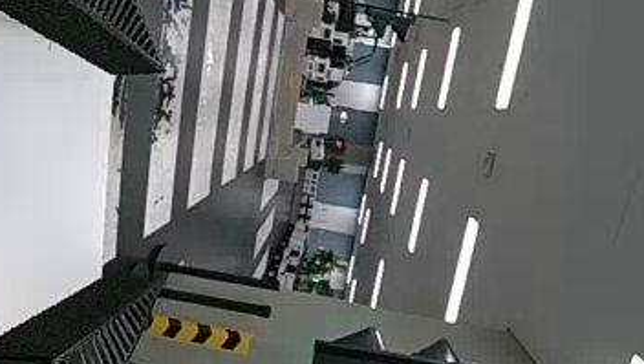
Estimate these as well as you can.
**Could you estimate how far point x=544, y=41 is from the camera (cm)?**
340.6 cm.

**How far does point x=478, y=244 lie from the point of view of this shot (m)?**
4.060 m.

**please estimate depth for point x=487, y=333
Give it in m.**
3.070 m.

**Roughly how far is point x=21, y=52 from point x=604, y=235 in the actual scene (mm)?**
2759 mm.

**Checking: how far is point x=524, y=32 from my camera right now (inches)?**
149.0 in.

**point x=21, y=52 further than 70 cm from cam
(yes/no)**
No.

